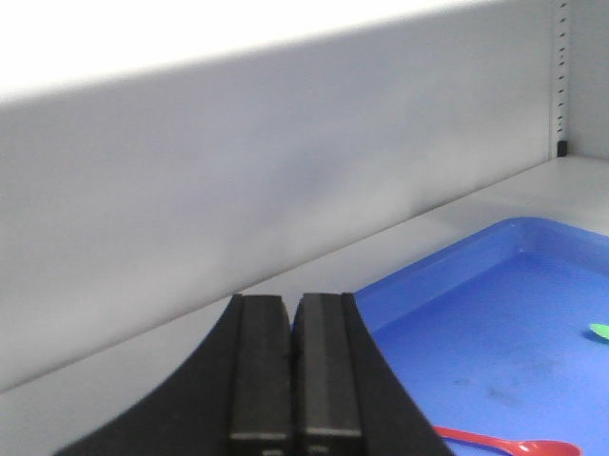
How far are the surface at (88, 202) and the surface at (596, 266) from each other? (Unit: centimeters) Approximately 46.5 cm.
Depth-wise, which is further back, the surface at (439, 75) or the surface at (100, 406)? The surface at (439, 75).
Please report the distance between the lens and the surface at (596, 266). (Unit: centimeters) Approximately 42.6 cm.
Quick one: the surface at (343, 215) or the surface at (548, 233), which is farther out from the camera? The surface at (343, 215).
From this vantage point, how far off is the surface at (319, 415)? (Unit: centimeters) Approximately 7.8 cm.
